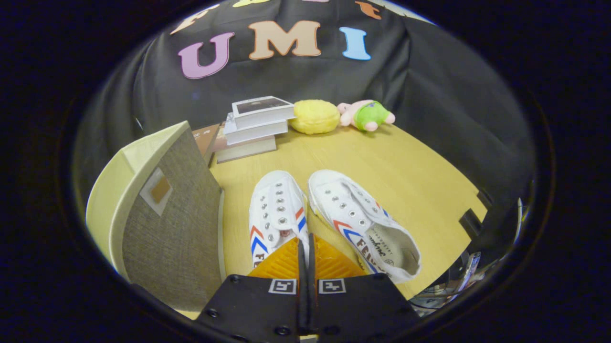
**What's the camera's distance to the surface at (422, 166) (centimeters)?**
32.9

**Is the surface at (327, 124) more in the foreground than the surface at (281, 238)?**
No.

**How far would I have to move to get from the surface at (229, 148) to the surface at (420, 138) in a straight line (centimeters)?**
100.4

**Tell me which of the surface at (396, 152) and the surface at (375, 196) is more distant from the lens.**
surface at (396, 152)

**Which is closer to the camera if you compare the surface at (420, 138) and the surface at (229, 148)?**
surface at (229, 148)

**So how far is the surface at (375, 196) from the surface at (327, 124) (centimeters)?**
27.5

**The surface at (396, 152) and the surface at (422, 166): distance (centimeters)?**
8.6

